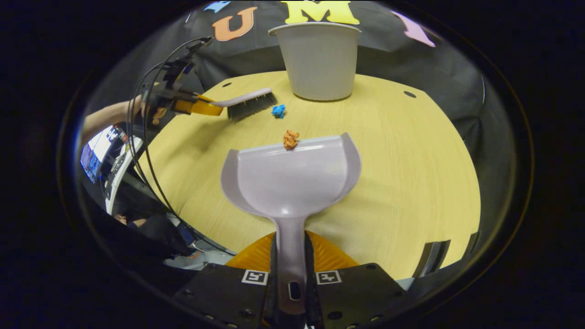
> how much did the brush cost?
can't tell from the photo
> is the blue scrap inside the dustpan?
no, it's on the table
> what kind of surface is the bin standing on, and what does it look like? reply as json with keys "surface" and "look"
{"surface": "table", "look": "light wood"}
> Between the spot at pixel x=273, y=215 and the dustpan at x=290, y=176, what's closest to the camera?
The closer one is the spot at pixel x=273, y=215.
> What's the distance from my viewpoint to the spot at pixel x=364, y=121?
About 0.269 meters from the camera.
> What distance separates the spot at pixel x=309, y=184 from the camera?
Roughly 0.201 meters from the viewpoint.
